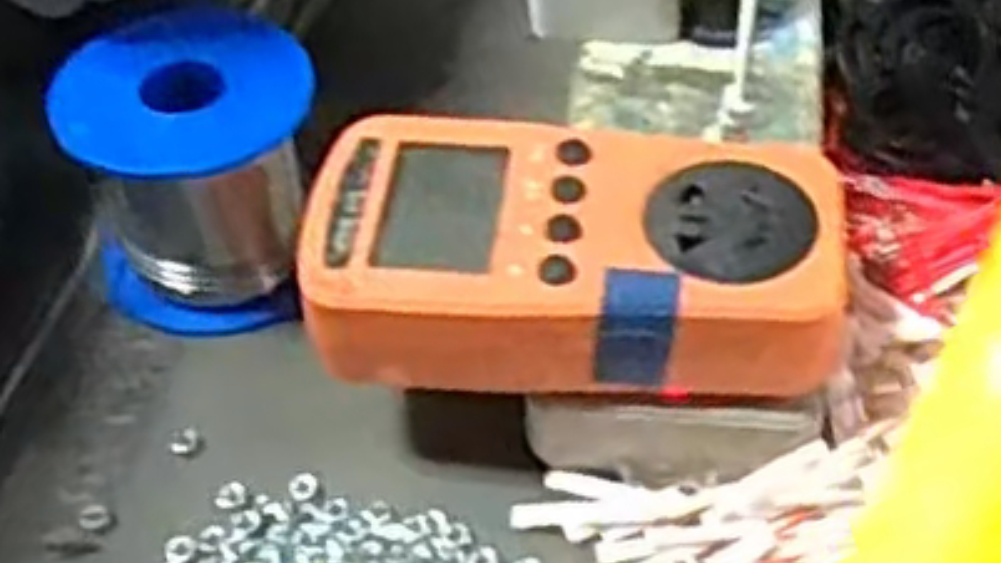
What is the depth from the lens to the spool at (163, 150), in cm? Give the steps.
Opposite edges: (188, 6), (188, 335)
Real size parallel to the image plane ≈ 9.1 cm
Apparent size = 335 - 6 = 329 px
Focal length ≈ 1480 px
Distance from the camera = focal length · real size / apparent size = 1480 · 9.1 / 329 = 40.9 cm
